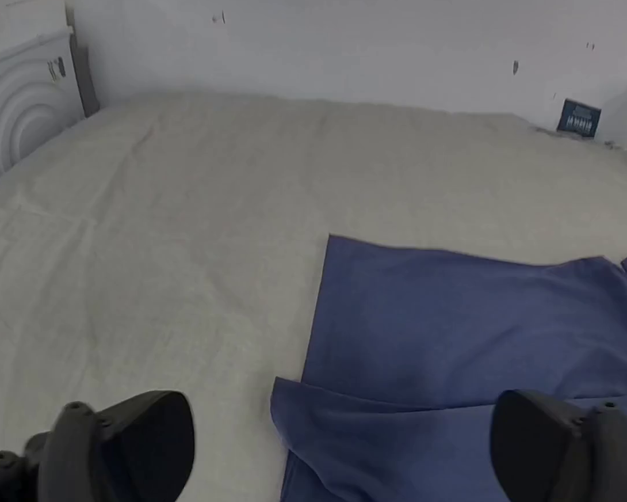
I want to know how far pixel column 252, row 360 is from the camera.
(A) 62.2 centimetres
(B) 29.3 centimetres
B

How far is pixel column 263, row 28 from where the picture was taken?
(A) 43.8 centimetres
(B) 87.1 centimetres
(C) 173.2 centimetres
B

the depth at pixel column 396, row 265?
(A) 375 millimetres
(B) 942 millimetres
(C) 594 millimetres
A

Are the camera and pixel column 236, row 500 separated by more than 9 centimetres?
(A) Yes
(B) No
A

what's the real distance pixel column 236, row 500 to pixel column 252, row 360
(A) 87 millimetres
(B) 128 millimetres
B

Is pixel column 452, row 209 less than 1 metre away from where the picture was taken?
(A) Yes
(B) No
A

